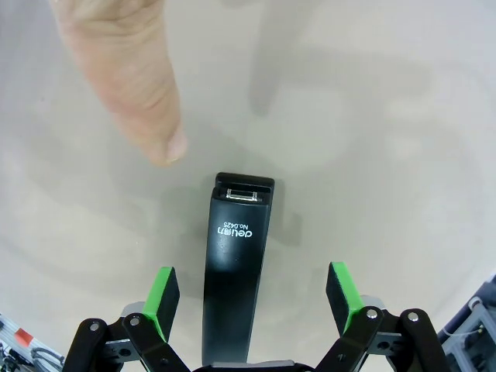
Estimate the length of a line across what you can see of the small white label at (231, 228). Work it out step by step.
Real size ≈ 1.6 cm
Edge pixels: (218, 227), (251, 232)
Size in pixels = √((251 − 218)² + (232 − 227)²) = 33 px
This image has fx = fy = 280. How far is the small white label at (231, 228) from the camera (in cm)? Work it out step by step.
Distance from the camera = focal length × real size ÷ size in pixels = 280 × 1.6 ÷ 33 = 13.6 cm
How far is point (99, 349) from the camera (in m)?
0.079
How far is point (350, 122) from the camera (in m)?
0.139
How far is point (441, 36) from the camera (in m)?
0.112
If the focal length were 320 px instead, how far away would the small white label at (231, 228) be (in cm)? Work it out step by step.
Distance from the camera = focal length × real size ÷ size in pixels = 320 × 1.6 ÷ 33 = 15.5 cm
